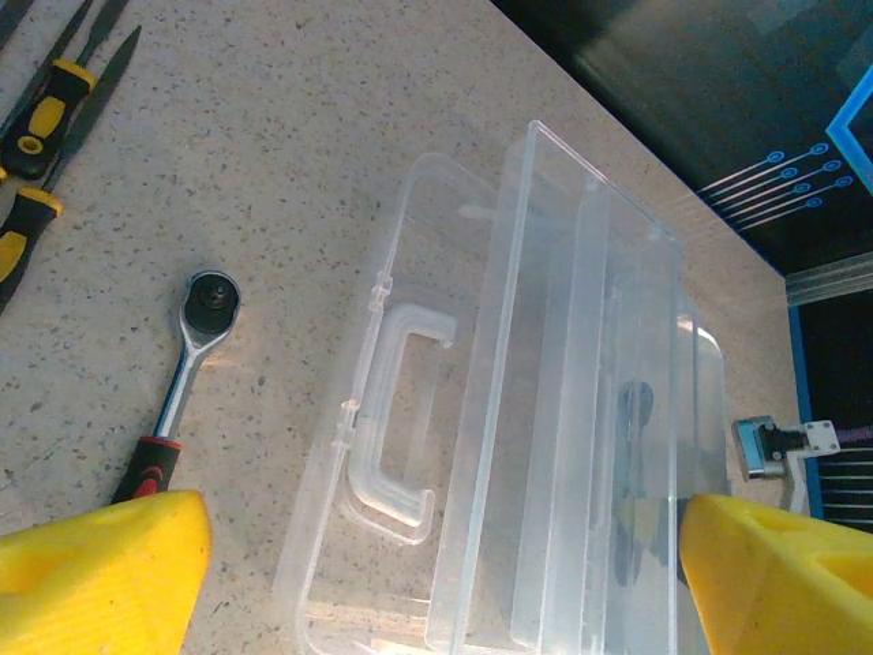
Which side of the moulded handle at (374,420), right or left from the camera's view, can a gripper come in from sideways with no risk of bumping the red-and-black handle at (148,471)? Right
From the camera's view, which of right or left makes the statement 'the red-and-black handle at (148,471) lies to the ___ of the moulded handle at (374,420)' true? Left
